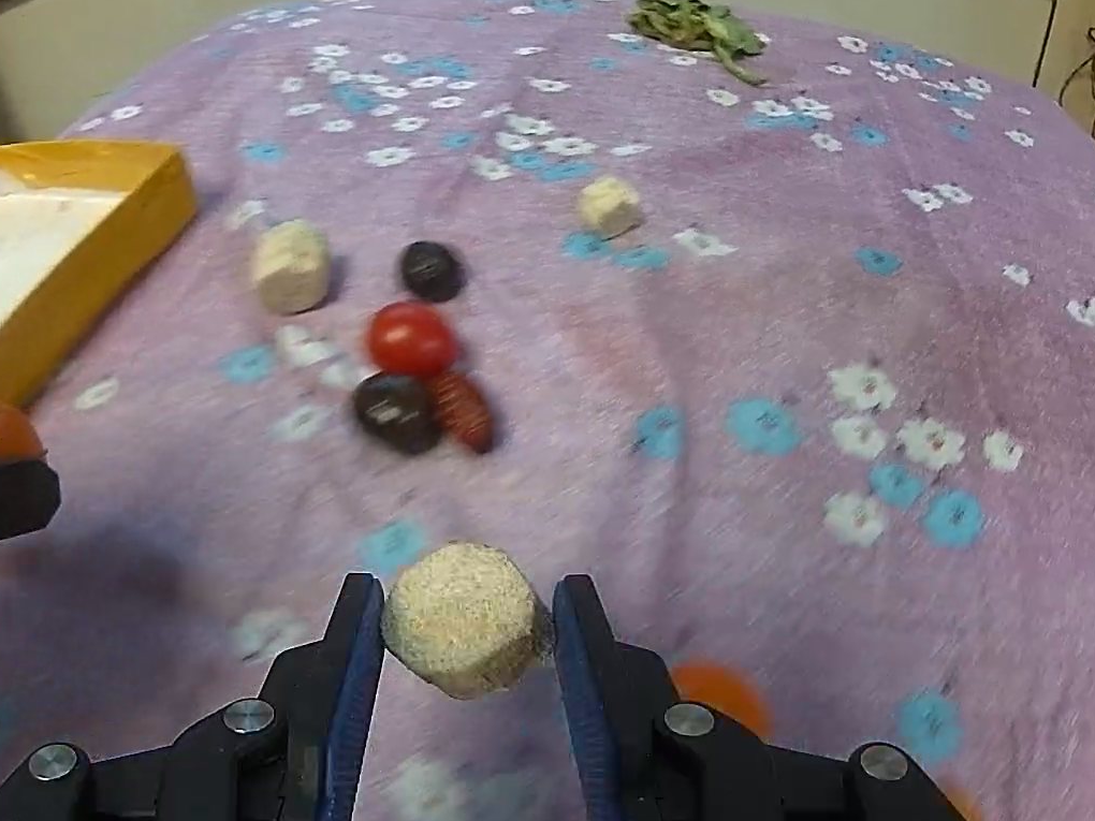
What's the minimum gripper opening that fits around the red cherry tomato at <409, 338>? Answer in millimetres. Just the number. 29
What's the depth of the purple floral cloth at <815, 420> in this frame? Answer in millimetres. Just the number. 205
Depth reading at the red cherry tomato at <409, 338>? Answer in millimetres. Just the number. 215
